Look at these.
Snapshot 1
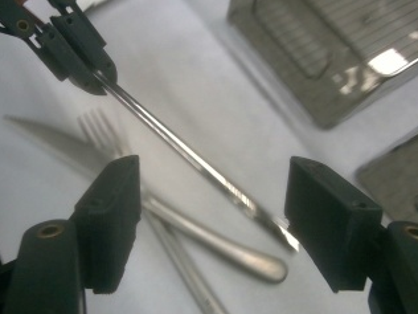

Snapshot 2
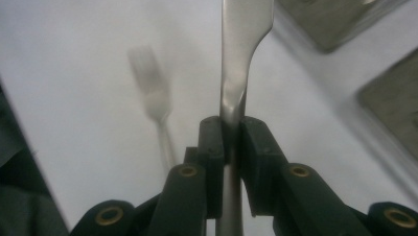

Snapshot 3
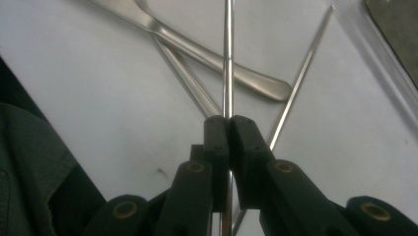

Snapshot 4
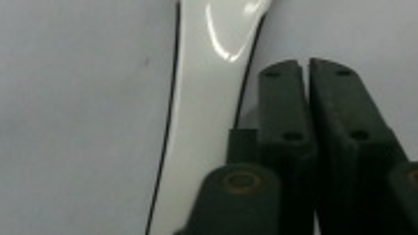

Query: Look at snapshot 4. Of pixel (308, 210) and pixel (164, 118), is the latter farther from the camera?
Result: Yes.
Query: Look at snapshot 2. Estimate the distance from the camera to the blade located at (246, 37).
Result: 8.7 cm.
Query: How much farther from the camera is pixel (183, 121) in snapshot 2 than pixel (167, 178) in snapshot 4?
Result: 8.5 cm.
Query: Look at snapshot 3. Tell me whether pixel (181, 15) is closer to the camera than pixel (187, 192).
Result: No.
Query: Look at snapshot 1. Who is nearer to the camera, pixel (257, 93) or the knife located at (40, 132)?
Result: The knife located at (40, 132).
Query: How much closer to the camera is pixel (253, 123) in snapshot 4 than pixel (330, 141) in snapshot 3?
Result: 7.1 cm.
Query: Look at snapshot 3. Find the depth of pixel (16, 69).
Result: 15.5 cm.
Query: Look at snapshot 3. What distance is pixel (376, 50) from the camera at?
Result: 17.5 cm.
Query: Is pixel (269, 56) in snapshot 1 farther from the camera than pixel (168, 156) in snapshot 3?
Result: Yes.
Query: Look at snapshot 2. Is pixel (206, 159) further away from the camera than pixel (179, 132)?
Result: No.
